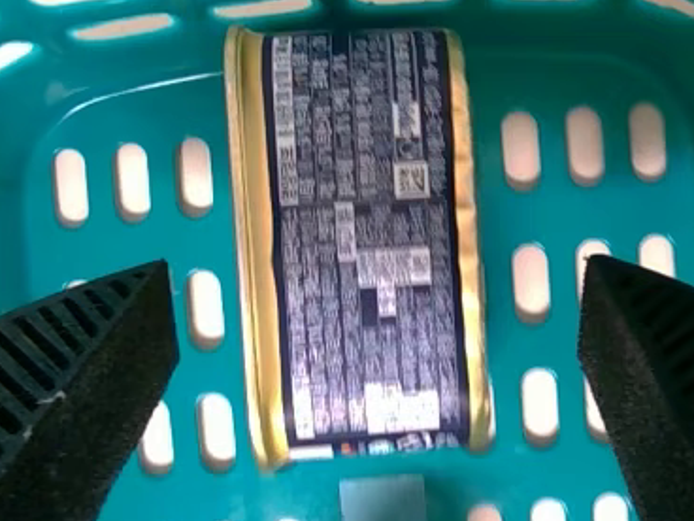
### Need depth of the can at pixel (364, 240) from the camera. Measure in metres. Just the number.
0.161

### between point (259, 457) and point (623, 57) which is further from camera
point (623, 57)

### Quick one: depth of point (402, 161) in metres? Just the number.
0.161

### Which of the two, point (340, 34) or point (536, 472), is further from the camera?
point (536, 472)

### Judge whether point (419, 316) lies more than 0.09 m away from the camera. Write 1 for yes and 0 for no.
1

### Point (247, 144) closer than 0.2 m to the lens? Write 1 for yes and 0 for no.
1

